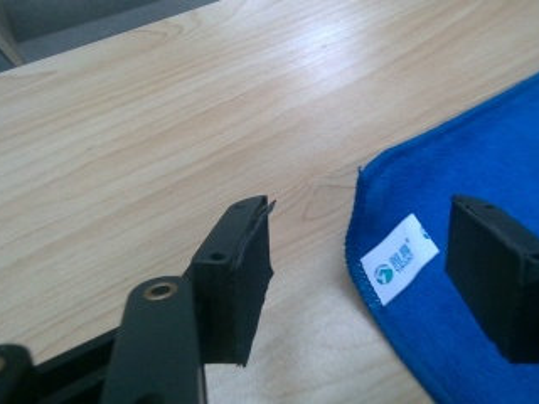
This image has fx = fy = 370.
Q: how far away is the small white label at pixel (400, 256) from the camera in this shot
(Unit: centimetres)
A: It's 15.5 centimetres away.
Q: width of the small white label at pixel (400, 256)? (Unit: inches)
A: About 0.8 inches, judging by the image.
